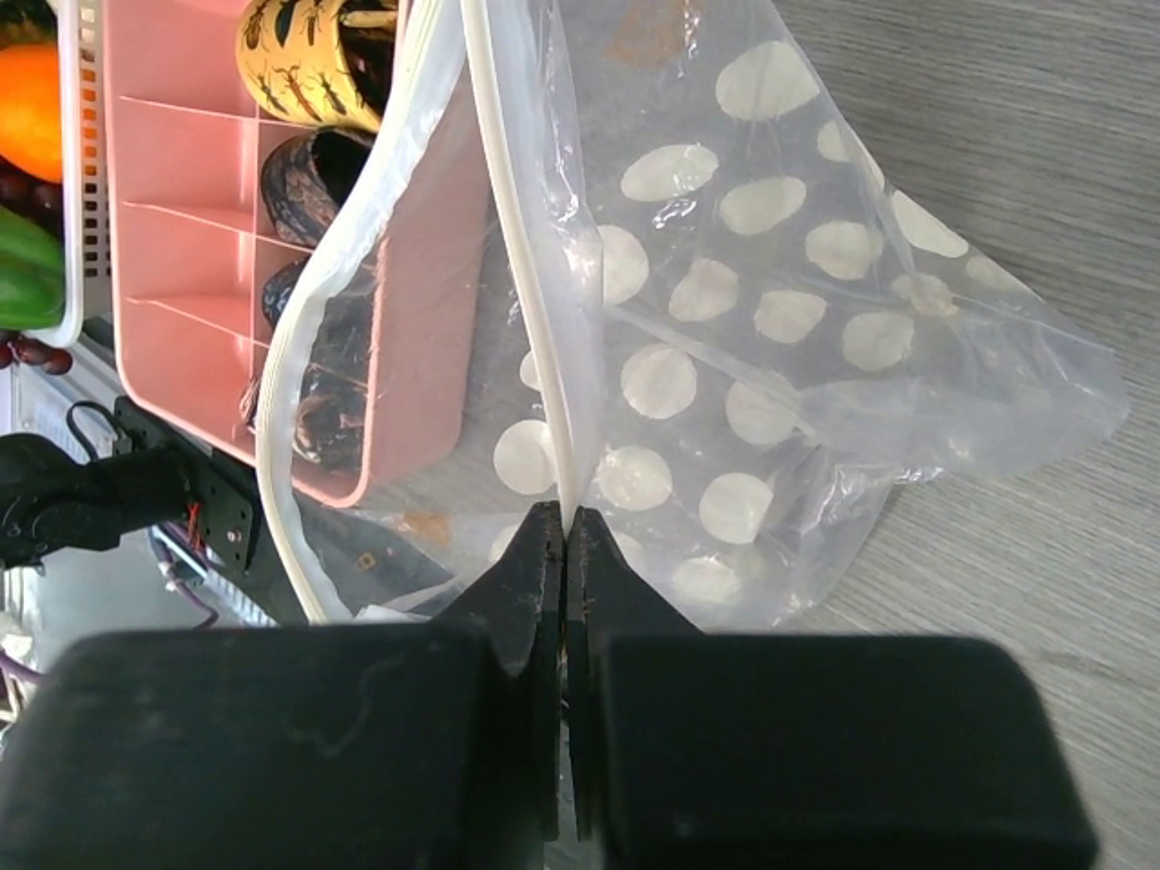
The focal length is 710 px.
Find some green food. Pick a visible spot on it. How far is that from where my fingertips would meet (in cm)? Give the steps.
Where the fingertips would meet: at (569, 520), depth ≈ 14.9 cm
Green food: at (29, 252), depth ≈ 41.4 cm
Ahead = object depth − fingertip depth = 41.4 − 14.9 = 26.5 cm
Right of the fingertips ≈ -32.3 cm
Down from the fingertips ≈ -12.5 cm
Total distance = √(ahead² + right² + down²) = √(26.5² + (-32.3)² + (-12.5)²) = 43.6 cm
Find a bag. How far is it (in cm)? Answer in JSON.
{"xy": [618, 280], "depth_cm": 33.4}
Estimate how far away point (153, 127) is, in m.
0.424
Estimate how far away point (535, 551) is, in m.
0.110
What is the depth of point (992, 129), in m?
0.258
